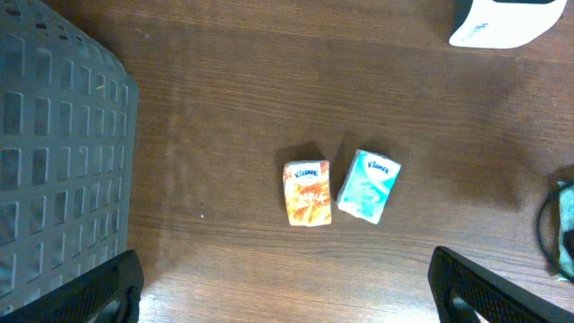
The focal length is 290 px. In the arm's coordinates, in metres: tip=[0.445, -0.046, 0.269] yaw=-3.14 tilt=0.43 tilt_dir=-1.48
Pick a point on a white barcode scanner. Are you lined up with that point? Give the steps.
White barcode scanner: at (497, 23)
Spot straight below the gripper: (294, 185)
Error right in the picture ≈ 0.211 m
Error up in the picture ≈ 0.177 m
Picture right, in the arm's axes = (cos(yaw), sin(yaw)) = (cos(-3.14), sin(-3.14)) = (-1.000, -0.002)
Picture up, in the arm's axes = (-sin(yaw), cos(yaw)) = (0.002, -1.000)
Move = error right × picture right + error up × picture up = 0.211 × (-1.000, -0.002) + 0.177 × (0.002, -1.000) = (-0.211, -0.177) m
Target = tip + move = (0.445, -0.046) + (-0.211, -0.177) = (0.234, -0.223) m
Distance to move = √((-0.211)² + (-0.177)²) = 0.275 m
Lined up (within 0.02 m)? 0.275 ≥ 0.02, so no
